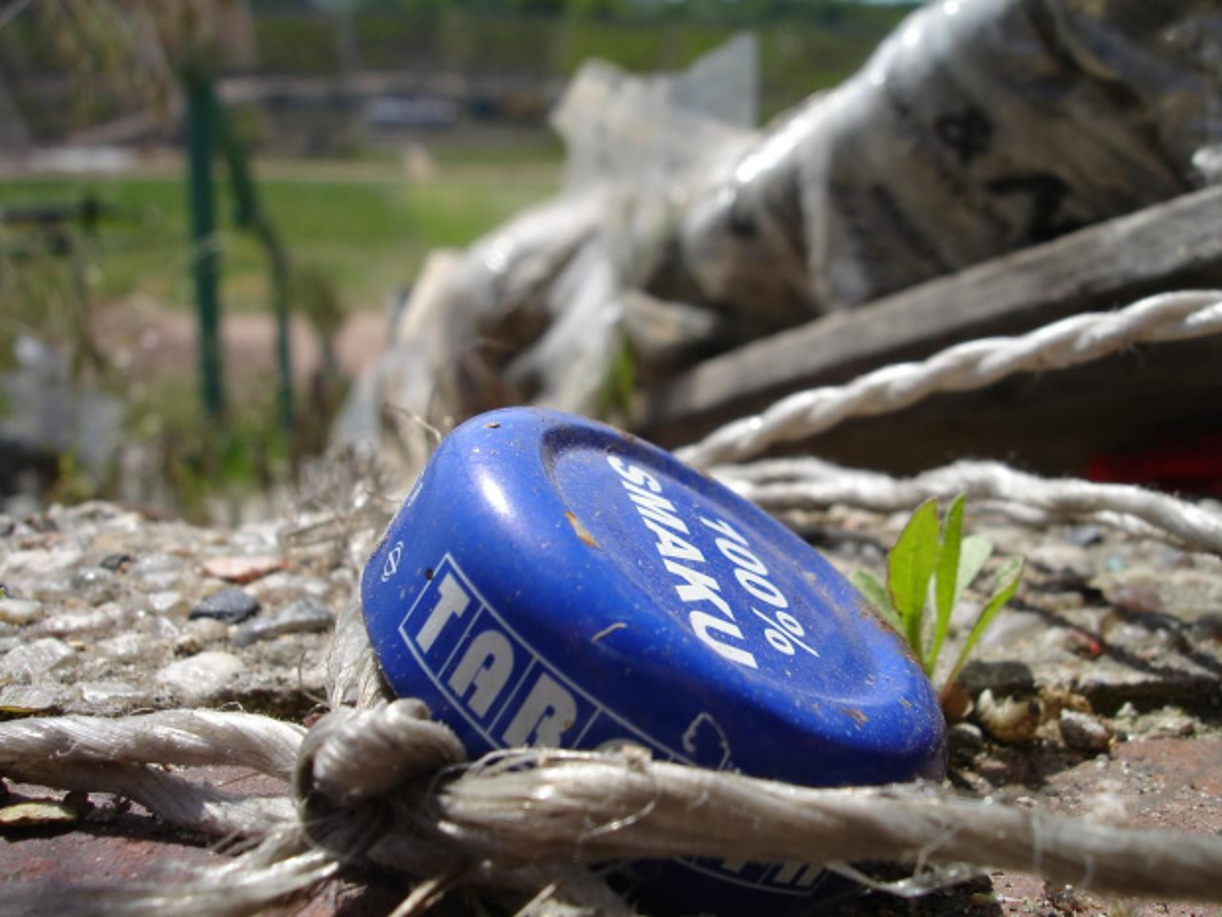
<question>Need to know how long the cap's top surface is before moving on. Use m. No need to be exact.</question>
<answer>Around 0.04 meters.</answer>
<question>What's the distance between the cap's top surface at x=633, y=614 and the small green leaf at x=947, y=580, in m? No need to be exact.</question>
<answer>Around 0.04 meters.</answer>
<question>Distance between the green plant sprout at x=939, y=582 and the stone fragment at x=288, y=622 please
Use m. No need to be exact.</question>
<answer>Around 0.06 meters.</answer>
